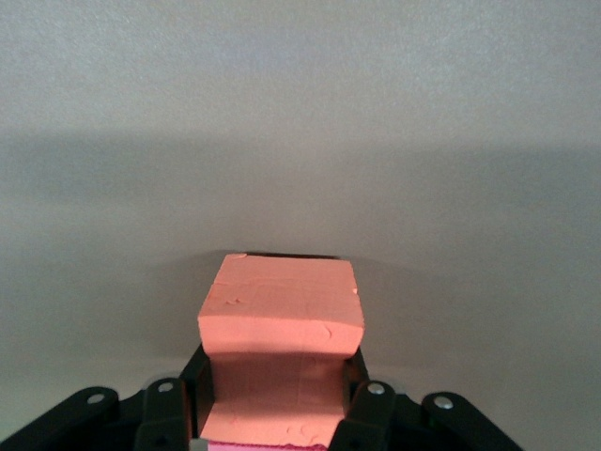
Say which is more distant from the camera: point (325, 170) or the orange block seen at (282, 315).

point (325, 170)

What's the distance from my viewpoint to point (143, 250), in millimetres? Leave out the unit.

195

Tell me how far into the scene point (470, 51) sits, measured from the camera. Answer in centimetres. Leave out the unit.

15.9

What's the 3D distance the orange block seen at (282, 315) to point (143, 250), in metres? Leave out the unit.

0.104

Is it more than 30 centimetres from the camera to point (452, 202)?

No.

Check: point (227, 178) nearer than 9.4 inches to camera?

Yes.

